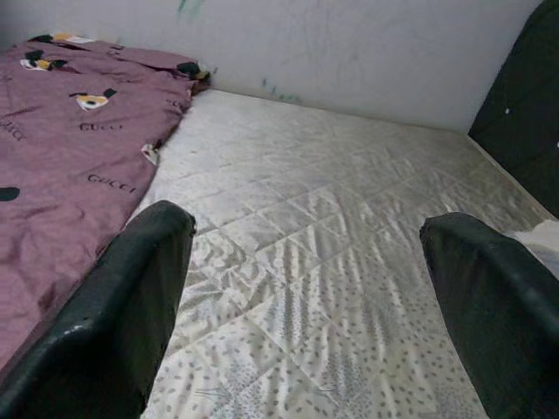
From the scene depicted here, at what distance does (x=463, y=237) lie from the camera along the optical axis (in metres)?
0.083

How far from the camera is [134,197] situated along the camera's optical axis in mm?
726

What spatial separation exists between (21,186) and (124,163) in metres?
0.193

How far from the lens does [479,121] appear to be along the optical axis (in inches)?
53.94

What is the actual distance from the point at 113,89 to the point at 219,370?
0.927m

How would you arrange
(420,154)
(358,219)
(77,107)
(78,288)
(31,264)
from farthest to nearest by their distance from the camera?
(420,154), (77,107), (358,219), (31,264), (78,288)

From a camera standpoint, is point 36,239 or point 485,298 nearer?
point 485,298

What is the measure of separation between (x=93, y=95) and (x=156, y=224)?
1.125 meters

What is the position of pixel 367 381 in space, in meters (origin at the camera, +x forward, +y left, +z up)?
(0.510, -0.127, -0.249)

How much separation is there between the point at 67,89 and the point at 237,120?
0.495 m

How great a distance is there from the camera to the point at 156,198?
0.760 meters

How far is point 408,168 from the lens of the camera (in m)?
1.095

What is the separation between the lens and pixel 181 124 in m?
1.058

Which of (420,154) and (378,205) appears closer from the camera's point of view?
(378,205)

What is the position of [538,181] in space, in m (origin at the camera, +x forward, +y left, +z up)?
(1.073, -0.782, 0.077)

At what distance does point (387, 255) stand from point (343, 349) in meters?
0.264

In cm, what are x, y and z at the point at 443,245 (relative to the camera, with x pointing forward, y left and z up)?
(9.3, -4.3, -1.0)

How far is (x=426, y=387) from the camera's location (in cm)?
51.9

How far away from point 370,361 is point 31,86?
1113 mm

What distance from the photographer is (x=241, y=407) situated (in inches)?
17.78

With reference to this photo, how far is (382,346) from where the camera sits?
561 mm

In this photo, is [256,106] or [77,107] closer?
[77,107]

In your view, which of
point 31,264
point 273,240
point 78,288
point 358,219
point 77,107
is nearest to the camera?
point 78,288
